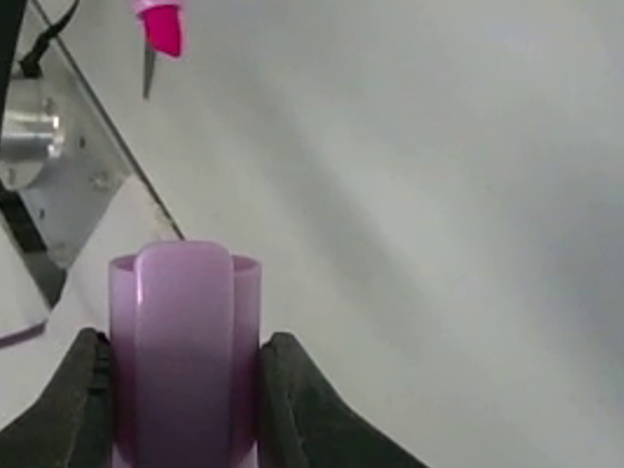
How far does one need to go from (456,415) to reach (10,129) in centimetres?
29.0

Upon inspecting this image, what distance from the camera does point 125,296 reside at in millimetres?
138

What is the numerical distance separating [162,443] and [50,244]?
0.422 m

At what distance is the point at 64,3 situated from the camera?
528mm

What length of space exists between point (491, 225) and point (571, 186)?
34mm

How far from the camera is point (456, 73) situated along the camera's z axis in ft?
1.179

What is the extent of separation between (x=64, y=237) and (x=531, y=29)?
302 millimetres

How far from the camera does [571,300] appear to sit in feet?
1.099

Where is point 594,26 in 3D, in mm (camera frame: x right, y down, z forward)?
(95, -71, 323)

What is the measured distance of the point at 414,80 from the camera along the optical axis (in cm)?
37.2

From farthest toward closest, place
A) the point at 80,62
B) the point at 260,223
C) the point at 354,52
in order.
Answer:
the point at 80,62, the point at 260,223, the point at 354,52

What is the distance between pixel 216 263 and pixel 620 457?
236 millimetres

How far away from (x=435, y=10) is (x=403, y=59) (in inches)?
0.92

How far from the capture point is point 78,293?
1.736ft

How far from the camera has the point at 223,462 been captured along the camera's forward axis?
13.9cm

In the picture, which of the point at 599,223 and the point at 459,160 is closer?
the point at 599,223

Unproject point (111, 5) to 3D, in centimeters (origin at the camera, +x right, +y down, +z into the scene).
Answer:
(-11.2, -12.7, 50.0)

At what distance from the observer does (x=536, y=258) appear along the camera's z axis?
343 mm

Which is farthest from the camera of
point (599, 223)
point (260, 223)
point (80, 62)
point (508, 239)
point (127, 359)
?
point (80, 62)

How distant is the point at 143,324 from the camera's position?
136mm

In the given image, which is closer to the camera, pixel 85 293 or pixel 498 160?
pixel 498 160

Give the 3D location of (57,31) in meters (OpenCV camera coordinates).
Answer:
(-0.151, -0.120, 0.528)

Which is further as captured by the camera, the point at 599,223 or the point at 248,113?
the point at 248,113
